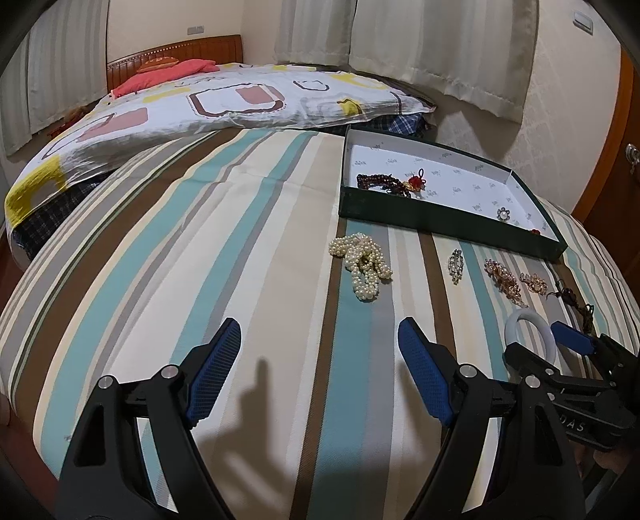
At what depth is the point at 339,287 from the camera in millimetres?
182

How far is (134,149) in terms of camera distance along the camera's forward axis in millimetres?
371

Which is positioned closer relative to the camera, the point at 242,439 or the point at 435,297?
the point at 242,439

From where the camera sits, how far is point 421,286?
0.623 feet

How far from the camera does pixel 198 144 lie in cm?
37.4

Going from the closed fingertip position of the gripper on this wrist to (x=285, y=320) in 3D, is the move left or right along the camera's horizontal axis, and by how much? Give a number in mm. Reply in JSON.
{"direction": "left", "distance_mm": 22}

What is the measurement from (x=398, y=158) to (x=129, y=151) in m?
0.531

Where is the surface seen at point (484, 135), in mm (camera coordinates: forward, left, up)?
(726, -656, 486)

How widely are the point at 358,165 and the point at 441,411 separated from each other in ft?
1.051

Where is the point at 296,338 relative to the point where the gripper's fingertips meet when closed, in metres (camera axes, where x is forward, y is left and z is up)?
(0.021, 0.014, -0.016)

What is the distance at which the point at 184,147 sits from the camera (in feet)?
1.198

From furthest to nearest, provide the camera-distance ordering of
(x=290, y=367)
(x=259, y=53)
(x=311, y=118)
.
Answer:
(x=259, y=53) > (x=311, y=118) > (x=290, y=367)

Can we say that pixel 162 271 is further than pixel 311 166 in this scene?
No

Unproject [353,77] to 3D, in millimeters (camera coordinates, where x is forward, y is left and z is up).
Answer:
(875, -152, 807)

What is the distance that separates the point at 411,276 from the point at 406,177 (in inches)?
7.31

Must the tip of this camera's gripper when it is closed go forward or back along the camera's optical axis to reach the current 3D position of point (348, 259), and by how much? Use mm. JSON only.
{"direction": "forward", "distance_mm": 62}

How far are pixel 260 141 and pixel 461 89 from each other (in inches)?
33.71

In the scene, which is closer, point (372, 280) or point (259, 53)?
point (372, 280)

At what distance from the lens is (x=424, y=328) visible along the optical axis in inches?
6.38

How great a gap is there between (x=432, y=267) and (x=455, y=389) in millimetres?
156

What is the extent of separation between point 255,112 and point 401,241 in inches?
20.33

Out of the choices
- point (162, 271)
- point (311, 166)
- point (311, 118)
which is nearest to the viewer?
point (162, 271)

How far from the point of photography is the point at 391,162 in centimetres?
34.8

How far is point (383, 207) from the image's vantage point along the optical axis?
8.93 inches

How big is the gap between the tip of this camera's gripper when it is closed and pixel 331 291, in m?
0.051

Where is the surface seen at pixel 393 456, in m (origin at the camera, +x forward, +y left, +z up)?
(0.101, -0.042, -0.112)

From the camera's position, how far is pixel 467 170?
1.221 ft
